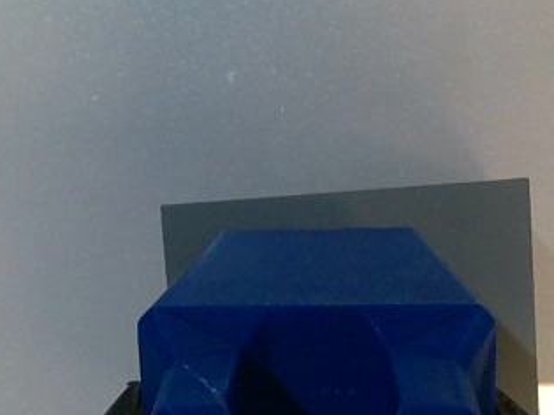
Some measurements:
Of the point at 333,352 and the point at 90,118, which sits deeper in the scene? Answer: The point at 90,118.
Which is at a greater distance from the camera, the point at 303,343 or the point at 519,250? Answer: The point at 519,250.
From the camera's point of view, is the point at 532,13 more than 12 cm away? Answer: Yes.
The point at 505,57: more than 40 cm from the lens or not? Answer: No.
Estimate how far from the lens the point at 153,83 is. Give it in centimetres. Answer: 26.0 cm.
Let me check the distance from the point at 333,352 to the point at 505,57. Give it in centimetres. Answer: 18.1 cm.
